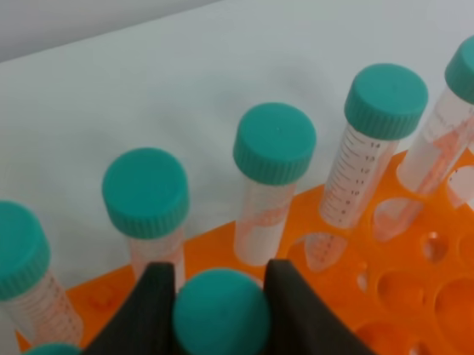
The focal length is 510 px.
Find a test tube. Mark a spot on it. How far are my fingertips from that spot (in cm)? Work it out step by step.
Where the fingertips would meet: at (220, 298), depth ≈ 12.4 cm
Test tube: at (220, 319), depth ≈ 10.2 cm
Ahead = object depth − fingertip depth = 10.2 − 12.4 = -2.2 cm
Right of the fingertips ≈ -0.1 cm
Down from the fingertips ≈ -0.1 cm
Distance = √(ahead² + right² + down²) = √((-2.2)² + (-0.1)² + (-0.1)²) = 2.2 cm
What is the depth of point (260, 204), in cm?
16.9
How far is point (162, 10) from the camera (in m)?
0.39
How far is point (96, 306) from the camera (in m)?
0.20
